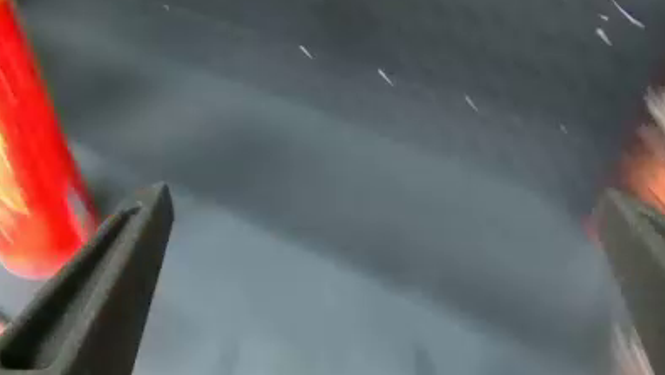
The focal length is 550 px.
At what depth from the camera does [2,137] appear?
288 millimetres

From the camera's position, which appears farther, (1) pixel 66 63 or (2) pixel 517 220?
(1) pixel 66 63

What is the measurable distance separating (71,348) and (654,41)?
39.3 centimetres

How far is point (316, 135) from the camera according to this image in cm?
47.0

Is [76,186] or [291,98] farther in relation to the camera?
[291,98]

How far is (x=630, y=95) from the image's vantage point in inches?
15.04

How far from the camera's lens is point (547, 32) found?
1.263 feet

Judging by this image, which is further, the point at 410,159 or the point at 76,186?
the point at 410,159

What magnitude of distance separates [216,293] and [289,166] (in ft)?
0.428

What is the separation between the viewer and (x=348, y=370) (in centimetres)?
31.0

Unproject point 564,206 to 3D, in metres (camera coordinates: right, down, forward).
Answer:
(0.178, 0.015, 0.417)

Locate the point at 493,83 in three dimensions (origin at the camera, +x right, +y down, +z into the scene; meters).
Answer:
(0.122, -0.078, 0.418)

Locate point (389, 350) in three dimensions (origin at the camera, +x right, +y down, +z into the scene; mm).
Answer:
(34, 97, 321)

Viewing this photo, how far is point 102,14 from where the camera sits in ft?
1.854

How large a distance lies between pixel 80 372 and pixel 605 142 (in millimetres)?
409

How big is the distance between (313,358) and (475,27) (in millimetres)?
260

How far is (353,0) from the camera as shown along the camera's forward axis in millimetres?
432

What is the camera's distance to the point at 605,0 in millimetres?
359

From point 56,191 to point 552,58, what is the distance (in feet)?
1.105

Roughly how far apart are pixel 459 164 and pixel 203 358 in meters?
0.251

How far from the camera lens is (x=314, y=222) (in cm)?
39.8
